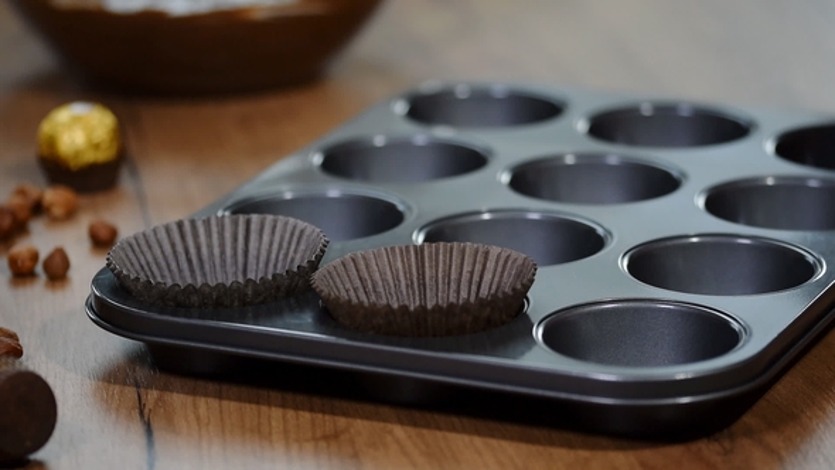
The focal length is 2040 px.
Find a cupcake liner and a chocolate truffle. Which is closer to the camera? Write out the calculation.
Cupcake liner: at (425, 289), depth ≈ 64.0 cm
Chocolate truffle: at (81, 146), depth ≈ 80.0 cm
Depths: 64.0 < 80.0
Answer: cupcake liner
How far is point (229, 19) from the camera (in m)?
0.875
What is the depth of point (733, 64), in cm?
97.6
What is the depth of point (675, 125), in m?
0.845
